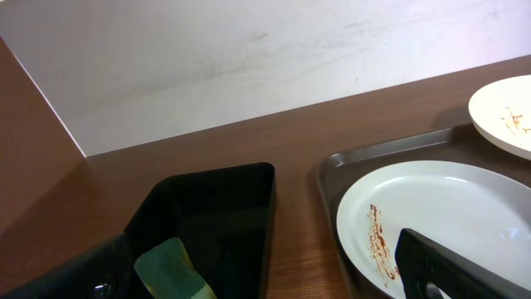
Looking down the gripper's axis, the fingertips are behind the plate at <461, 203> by 6.3 inches.
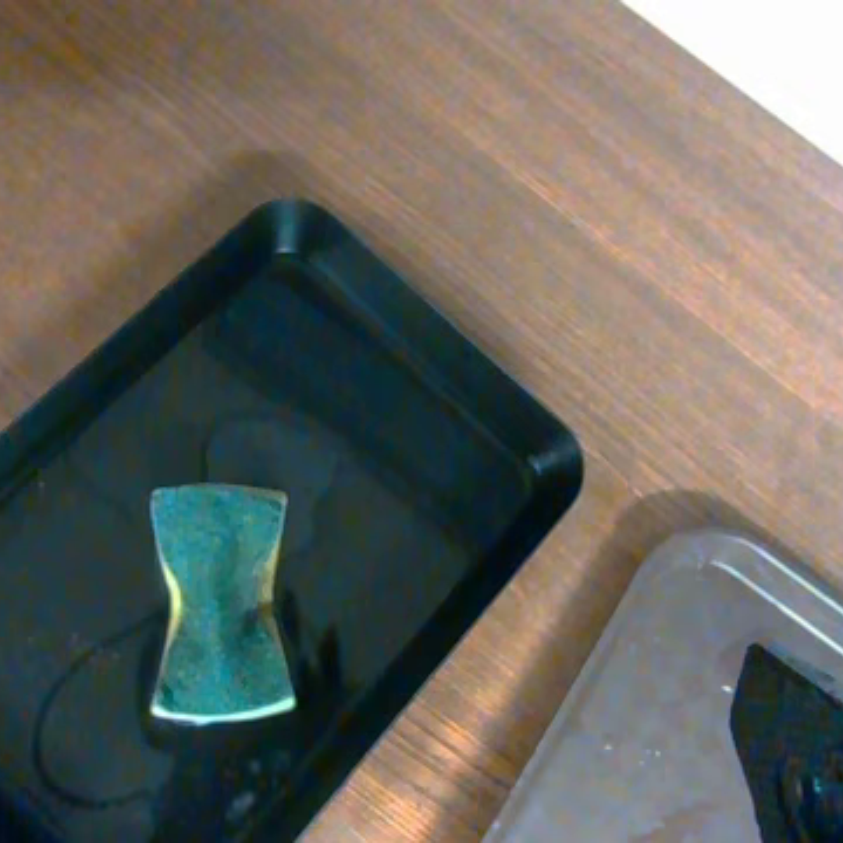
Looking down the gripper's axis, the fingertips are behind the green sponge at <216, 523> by 7.3 inches.
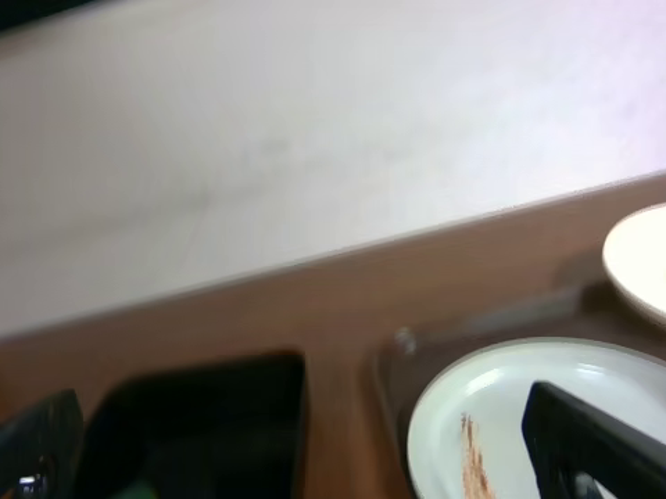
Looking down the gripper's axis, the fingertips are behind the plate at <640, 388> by 6.2 inches.
